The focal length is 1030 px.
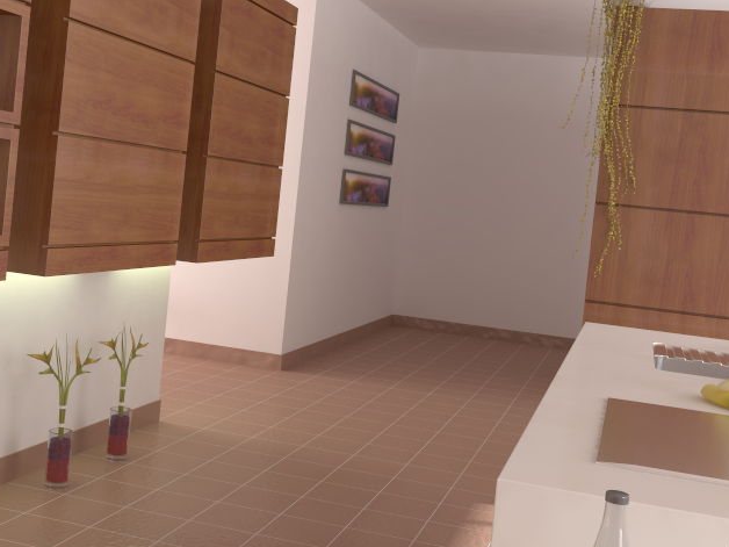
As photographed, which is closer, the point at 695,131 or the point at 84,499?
the point at 84,499

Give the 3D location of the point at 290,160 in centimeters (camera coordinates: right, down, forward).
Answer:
(-46, -70, 635)

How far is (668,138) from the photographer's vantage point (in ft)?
13.6

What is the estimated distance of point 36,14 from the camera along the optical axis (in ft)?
9.89

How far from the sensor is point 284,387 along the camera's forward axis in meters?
5.92

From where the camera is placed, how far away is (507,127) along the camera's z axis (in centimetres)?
897

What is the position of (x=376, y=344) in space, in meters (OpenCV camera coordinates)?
(0.09, 0.55, 8.02)

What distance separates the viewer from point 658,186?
415 cm

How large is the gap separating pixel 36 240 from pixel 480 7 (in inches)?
184

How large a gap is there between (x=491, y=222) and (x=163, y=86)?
5736 mm

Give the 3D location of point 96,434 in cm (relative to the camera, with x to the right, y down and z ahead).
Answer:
(-110, 66, 423)

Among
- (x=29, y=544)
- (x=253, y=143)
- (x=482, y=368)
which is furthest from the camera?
(x=482, y=368)

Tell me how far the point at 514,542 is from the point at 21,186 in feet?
7.22

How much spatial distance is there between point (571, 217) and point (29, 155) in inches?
254

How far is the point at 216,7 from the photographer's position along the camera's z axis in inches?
159

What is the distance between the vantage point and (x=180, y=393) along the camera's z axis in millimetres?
5448

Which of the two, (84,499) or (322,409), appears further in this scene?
(322,409)

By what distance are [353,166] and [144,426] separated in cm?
334

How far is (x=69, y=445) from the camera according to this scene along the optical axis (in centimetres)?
363

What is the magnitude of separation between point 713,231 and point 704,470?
283 centimetres

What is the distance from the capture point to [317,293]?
7011 mm

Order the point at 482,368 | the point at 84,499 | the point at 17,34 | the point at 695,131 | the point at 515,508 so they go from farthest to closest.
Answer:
the point at 482,368
the point at 695,131
the point at 84,499
the point at 17,34
the point at 515,508

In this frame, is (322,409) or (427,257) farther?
(427,257)
